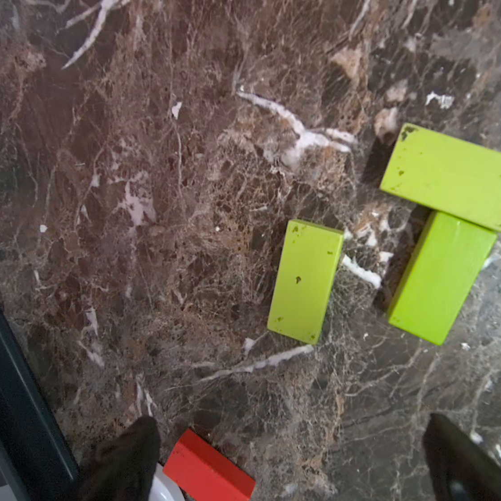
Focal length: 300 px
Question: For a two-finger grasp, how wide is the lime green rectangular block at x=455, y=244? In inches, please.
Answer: 1.2 inches.

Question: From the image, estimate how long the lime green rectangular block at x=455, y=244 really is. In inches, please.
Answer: 2.2 inches.

